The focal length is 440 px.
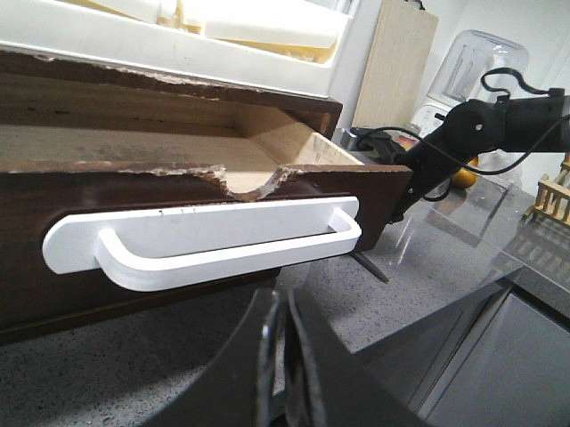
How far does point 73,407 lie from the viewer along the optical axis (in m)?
0.290

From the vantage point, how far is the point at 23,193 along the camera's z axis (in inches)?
6.76

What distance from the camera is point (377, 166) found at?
0.320m

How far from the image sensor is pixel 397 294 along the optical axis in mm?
545

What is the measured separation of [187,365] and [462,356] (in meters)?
0.714

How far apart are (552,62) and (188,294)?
4.129 ft

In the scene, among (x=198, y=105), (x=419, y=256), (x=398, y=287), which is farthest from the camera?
(x=419, y=256)

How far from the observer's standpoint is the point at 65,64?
0.245m

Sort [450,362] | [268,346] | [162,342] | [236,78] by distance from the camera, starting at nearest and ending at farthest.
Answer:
[268,346], [236,78], [162,342], [450,362]

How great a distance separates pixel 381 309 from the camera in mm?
506

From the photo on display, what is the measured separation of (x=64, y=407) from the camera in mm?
288

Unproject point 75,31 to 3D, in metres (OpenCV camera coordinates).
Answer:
(-0.117, -0.092, 0.247)

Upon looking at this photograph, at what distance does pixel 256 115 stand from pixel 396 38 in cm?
88.6

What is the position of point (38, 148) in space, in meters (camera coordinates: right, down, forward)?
(-0.177, -0.034, 0.318)

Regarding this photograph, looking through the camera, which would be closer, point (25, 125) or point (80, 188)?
point (80, 188)

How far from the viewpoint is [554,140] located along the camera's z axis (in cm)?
43.4

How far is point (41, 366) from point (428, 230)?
2.024 feet

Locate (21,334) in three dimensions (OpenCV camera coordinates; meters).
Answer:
(-0.190, 0.100, 0.320)

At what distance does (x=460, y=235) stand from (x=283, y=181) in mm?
616

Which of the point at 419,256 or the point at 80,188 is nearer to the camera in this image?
the point at 80,188

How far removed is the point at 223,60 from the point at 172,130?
0.473 ft

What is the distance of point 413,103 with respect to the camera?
4.627 ft

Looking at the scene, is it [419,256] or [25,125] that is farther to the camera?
[419,256]
